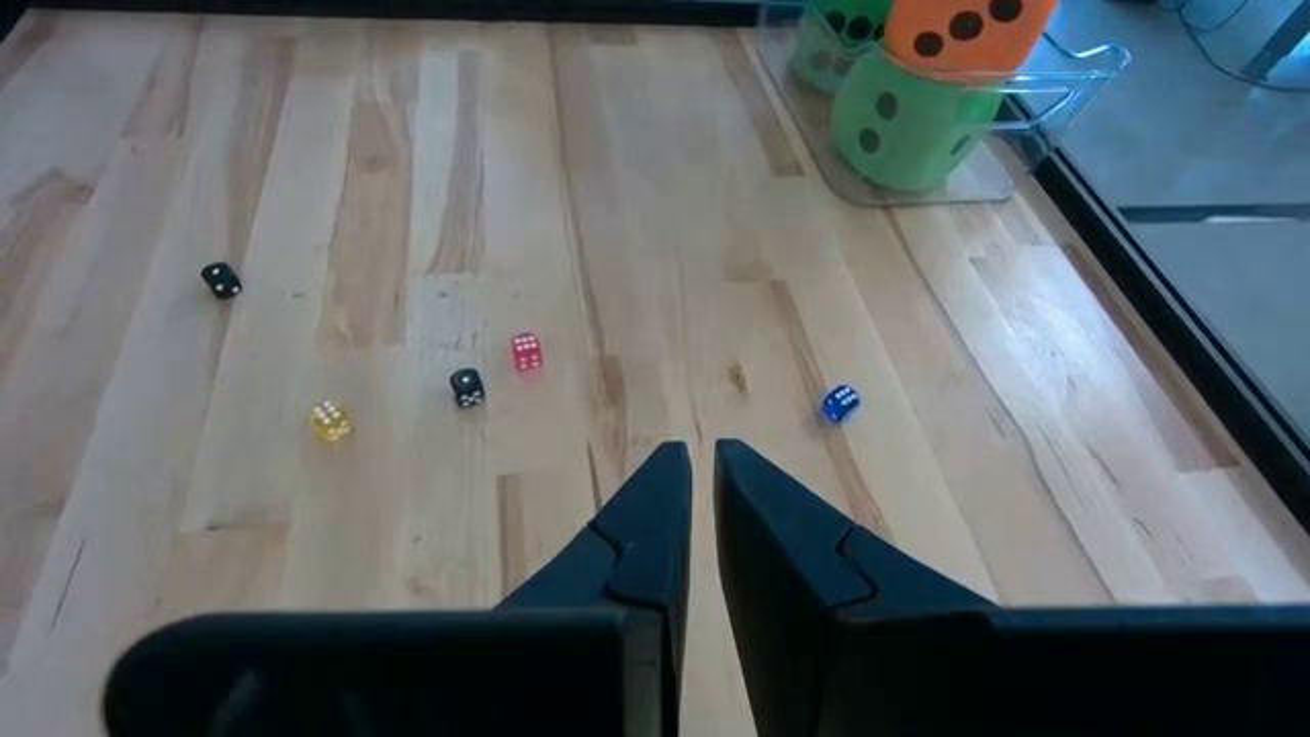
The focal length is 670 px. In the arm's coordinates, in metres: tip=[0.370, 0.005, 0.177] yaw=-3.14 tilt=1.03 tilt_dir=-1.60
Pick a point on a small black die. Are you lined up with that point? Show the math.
Small black die: pixel (220, 277)
Spot straight below the gripper: (649, 715)
Error right in the image ≈ -0.225 m
Error up in the image ≈ 0.192 m
Image right, in the arm's axes = (cos(yaw), sin(yaw)) = (cos(-3.14), sin(-3.14)) = (-1.000, -0.002)
Image up, in the arm's axes = (-sin(yaw), cos(yaw)) = (0.002, -1.000)
Move = error right × image right + error up × image up = -0.225 × (-1.000, -0.002) + 0.192 × (0.002, -1.000) = (0.225, -0.192) m
Target = tip + move = (0.370, 0.005) + (0.225, -0.192) = (0.595, -0.187) m
Length of the move = √(0.225² + (-0.192)²) = 0.296 m
Lined up (within 0.02 m)? 0.296 ≥ 0.02, so no
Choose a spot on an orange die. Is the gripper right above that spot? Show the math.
Orange die: pixel (948, 33)
Spot straight below the gripper: (649, 715)
Error right in the image ≈ 0.155 m
Error up in the image ≈ 0.317 m
Image right, in the arm's axes = (cos(yaw), sin(yaw)) = (cos(-3.14), sin(-3.14)) = (-1.000, -0.002)
Image up, in the arm's axes = (-sin(yaw), cos(yaw)) = (0.002, -1.000)
Move = error right × image right + error up × image up = 0.155 × (-1.000, -0.002) + 0.317 × (0.002, -1.000) = (-0.154, -0.317) m
Target = tip + move = (0.370, 0.005) + (-0.154, -0.317) = (0.216, -0.312) m
Length of the move = √((-0.154)² + (-0.317)²) = 0.352 m
Lined up (within 0.02 m)? 0.352 ≥ 0.02, so no
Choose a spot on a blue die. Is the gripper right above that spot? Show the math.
Blue die: pixel (844, 398)
Spot straight below the gripper: (649, 715)
Error right in the image ≈ 0.097 m
Error up in the image ≈ 0.147 m
Image right, in the arm's axes = (cos(yaw), sin(yaw)) = (cos(-3.14), sin(-3.14)) = (-1.000, -0.002)
Image up, in the arm's axes = (-sin(yaw), cos(yaw)) = (0.002, -1.000)
Move = error right × image right + error up × image up = 0.097 × (-1.000, -0.002) + 0.147 × (0.002, -1.000) = (-0.097, -0.147) m
Target = tip + move = (0.370, 0.005) + (-0.097, -0.147) = (0.273, -0.142) m
Length of the move = √((-0.097)² + (-0.147)²) = 0.176 m
Lined up (within 0.02 m)? 0.176 ≥ 0.02, so no
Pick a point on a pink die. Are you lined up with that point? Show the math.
Pink die: pixel (525, 347)
Spot straight below the gripper: (649, 715)
Error right in the image ≈ -0.066 m
Error up in the image ≈ 0.167 m
Image right, in the arm's axes = (cos(yaw), sin(yaw)) = (cos(-3.14), sin(-3.14)) = (-1.000, -0.002)
Image up, in the arm's axes = (-sin(yaw), cos(yaw)) = (0.002, -1.000)
Move = error right × image right + error up × image up = -0.066 × (-1.000, -0.002) + 0.167 × (0.002, -1.000) = (0.066, -0.167) m
Target = tip + move = (0.370, 0.005) + (0.066, -0.167) = (0.436, -0.162) m
Length of the move = √(0.066² + (-0.167)²) = 0.180 m
Lined up (within 0.02 m)? 0.180 ≥ 0.02, so no
